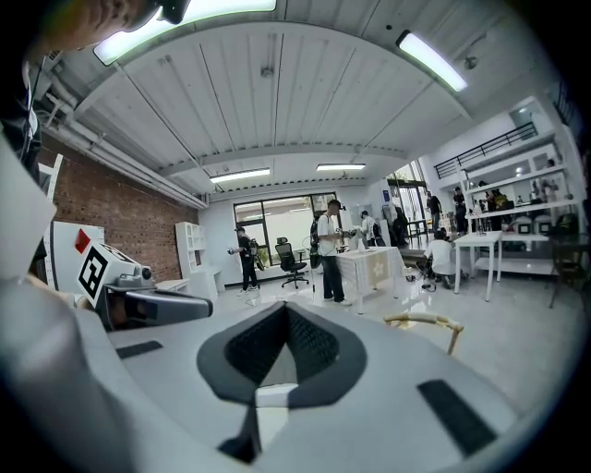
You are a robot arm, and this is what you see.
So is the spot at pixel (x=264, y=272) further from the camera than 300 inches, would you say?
No

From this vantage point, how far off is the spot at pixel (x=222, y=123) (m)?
About 1.520 meters.

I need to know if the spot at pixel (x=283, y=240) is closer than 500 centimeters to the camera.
Yes

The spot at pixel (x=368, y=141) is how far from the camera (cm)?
Roughly 231.0 centimeters.

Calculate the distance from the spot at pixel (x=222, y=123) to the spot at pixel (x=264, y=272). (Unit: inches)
The distance is about 142.8 inches.

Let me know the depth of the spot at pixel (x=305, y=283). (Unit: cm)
Close to 323.9 centimeters.

